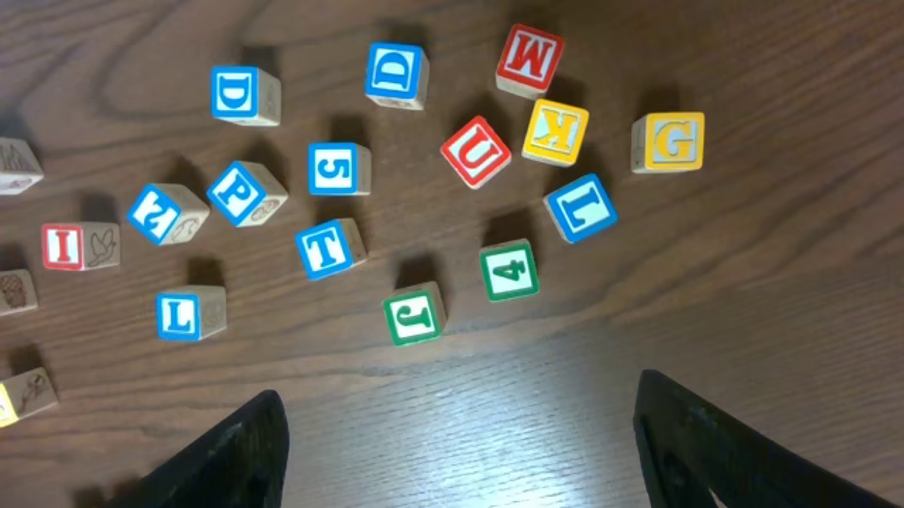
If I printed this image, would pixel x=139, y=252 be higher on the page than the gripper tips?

Yes.

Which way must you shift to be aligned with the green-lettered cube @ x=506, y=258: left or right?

Right.

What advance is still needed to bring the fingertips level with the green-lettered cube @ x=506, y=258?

166 mm.

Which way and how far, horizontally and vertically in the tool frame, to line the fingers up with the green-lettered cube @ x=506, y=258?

33 mm to the right; 42 mm down.

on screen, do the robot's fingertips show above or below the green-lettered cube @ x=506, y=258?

Below.

